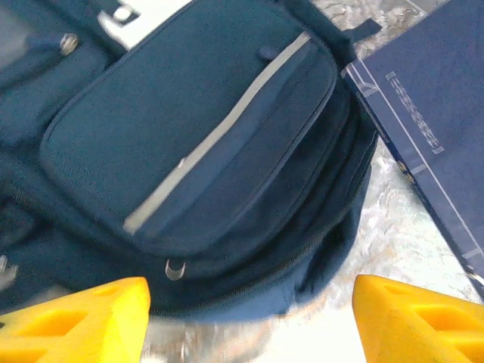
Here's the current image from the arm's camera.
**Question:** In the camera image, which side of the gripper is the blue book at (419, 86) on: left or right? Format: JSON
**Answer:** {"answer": "right"}

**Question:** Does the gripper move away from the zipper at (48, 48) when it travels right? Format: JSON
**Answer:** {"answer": true}

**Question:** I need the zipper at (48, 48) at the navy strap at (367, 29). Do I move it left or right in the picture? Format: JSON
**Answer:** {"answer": "right"}

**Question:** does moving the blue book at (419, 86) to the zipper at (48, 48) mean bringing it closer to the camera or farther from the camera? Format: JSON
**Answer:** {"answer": "farther"}

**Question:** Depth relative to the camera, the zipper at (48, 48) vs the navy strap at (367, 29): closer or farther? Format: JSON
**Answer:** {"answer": "closer"}

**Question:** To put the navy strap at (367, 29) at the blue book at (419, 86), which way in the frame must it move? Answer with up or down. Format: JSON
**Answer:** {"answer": "down"}

